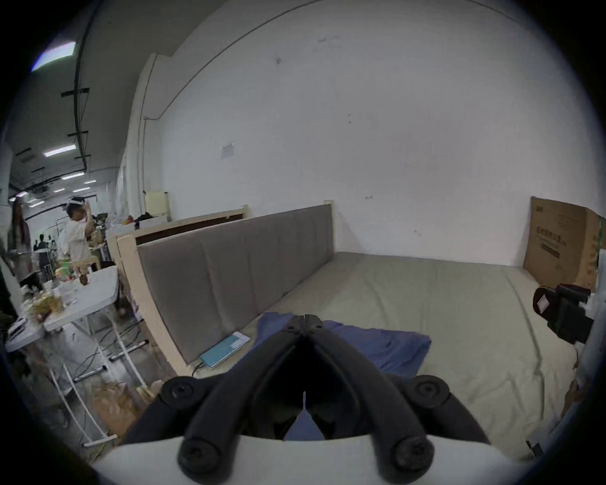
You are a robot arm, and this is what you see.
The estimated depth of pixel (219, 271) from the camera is 48.3 centimetres.
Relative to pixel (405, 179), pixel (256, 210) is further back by 66.9 centimetres.
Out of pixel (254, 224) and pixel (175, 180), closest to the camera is pixel (254, 224).
